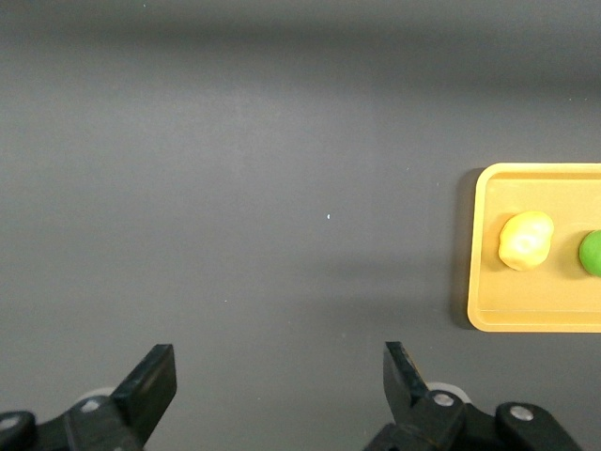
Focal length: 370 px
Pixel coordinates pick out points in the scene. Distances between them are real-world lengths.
**Distance from the point at column 219, row 252 to the point at column 487, row 248? Answer in a sentence.**
Measured point to point, the point at column 487, row 248 and the point at column 219, row 252 are 43.4 cm apart.

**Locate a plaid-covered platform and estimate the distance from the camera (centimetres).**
No plaid-covered platform in view, so I can't say.

**How far is the point at column 422, row 102 located from the point at column 507, row 190? Answer in a sentence.**
Measured point to point, the point at column 422, row 102 and the point at column 507, row 190 are 19.3 cm apart.

**Point to the tray.**
column 484, row 310

